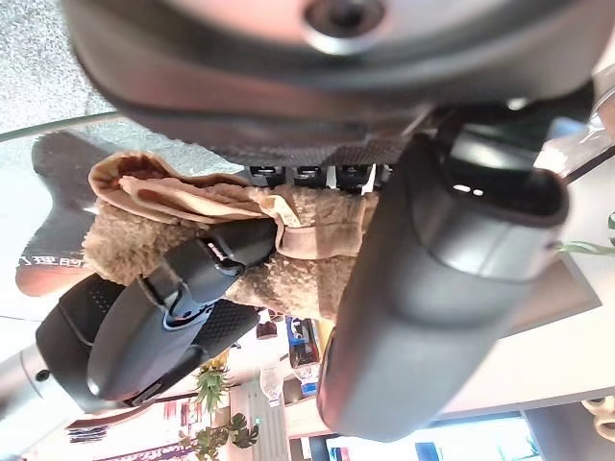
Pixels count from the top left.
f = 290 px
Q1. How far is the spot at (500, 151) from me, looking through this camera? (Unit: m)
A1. 0.054 meters

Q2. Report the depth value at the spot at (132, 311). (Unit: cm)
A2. 12.5 centimeters

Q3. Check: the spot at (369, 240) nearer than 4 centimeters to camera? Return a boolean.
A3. false

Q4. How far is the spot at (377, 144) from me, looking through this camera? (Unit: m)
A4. 0.071 meters

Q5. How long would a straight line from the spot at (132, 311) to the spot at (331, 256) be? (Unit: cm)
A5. 8.8 centimeters

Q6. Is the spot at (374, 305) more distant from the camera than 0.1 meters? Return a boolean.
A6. false

